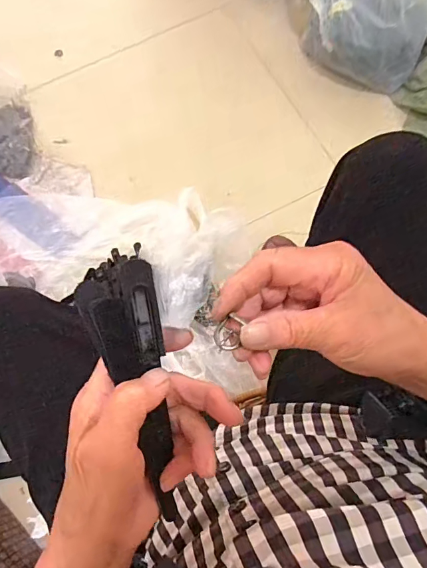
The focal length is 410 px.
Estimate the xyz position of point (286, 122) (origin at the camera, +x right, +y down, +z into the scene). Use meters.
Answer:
(0.182, -0.392, 1.118)

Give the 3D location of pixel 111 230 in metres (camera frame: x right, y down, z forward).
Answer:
(-0.232, -0.110, 0.945)

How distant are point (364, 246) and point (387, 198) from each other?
0.184 feet

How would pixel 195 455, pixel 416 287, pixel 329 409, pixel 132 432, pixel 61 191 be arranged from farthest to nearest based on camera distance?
pixel 61 191 → pixel 416 287 → pixel 329 409 → pixel 195 455 → pixel 132 432

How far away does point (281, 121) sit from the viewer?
112.5cm

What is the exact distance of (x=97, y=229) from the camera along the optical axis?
0.95 meters

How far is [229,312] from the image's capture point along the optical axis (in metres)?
0.23

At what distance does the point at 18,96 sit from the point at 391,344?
1162 millimetres

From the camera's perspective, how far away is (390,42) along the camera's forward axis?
105.3cm

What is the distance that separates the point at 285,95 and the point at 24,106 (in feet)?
2.19

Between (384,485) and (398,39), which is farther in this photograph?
(398,39)

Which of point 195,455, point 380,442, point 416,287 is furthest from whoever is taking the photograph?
point 416,287

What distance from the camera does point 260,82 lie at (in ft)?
3.94

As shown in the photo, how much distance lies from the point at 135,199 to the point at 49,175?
0.741ft

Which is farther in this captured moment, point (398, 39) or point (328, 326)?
point (398, 39)

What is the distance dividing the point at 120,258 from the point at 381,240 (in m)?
0.58

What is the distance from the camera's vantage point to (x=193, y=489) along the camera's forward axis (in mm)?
334

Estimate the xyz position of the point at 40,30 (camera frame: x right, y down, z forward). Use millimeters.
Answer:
(-513, -724, 1331)

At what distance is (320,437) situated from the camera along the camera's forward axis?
0.34m

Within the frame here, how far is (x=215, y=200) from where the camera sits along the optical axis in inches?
39.90

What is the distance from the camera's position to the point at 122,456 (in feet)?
0.60

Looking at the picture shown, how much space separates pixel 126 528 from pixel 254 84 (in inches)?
47.69

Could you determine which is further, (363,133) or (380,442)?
(363,133)
